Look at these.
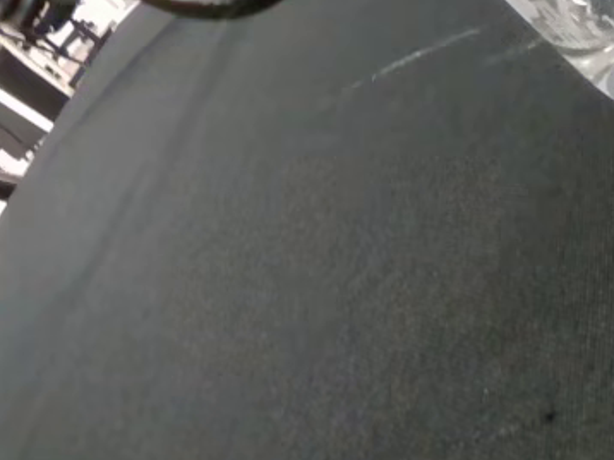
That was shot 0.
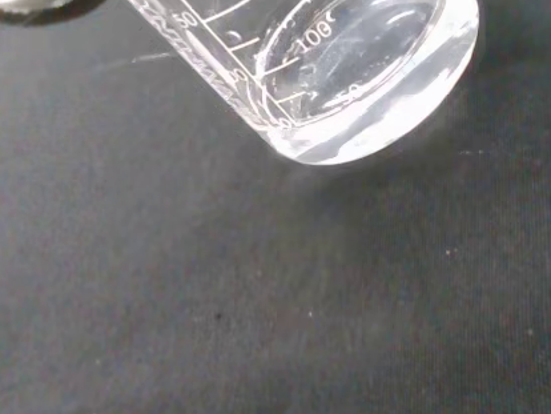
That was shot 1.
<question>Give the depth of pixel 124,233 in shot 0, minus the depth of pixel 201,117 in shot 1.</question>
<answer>10.3 cm</answer>
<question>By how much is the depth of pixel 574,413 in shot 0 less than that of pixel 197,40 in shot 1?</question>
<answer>5.1 cm</answer>
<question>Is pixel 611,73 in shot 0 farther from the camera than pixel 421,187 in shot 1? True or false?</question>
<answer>False</answer>
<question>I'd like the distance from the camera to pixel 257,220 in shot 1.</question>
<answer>20.7 cm</answer>
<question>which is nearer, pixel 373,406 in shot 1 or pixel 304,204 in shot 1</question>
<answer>Pixel 373,406 in shot 1</answer>
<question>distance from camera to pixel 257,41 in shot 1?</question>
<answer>17.3 cm</answer>
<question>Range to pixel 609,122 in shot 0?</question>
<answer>15.3 cm</answer>
